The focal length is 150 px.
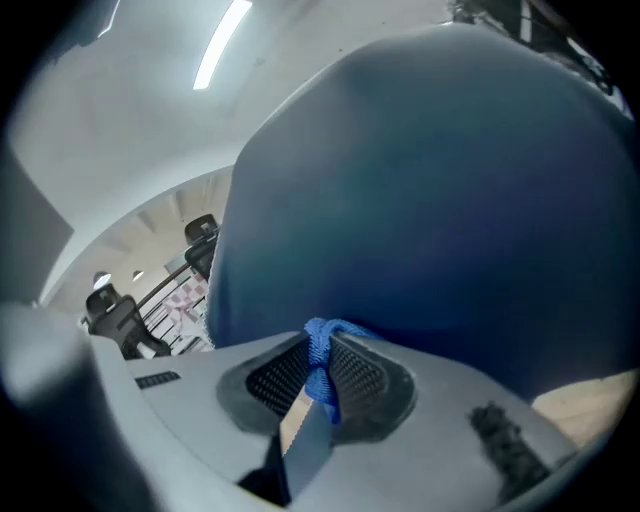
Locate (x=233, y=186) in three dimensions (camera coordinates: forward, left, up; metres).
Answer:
(0.140, 0.096, 0.077)

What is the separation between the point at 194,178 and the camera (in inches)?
76.13

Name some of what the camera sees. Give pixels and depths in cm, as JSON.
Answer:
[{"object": "blue cloth", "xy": [322, 342], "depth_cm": 9.8}]

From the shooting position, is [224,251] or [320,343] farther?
[224,251]

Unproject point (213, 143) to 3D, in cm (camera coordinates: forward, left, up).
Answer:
(213.3, 213.8, 224.4)

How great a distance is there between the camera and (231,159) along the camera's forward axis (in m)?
2.397

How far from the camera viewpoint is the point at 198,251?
3.458 ft

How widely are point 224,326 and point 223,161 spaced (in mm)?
3383

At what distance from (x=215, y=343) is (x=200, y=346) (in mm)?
2305

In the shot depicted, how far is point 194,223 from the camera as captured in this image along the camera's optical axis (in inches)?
39.32

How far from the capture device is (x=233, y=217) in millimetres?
143

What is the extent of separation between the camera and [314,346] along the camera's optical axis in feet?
0.325

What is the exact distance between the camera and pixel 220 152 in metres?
2.241

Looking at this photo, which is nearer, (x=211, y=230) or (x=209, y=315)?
(x=209, y=315)

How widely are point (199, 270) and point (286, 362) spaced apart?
57.41 inches

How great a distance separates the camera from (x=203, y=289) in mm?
1188
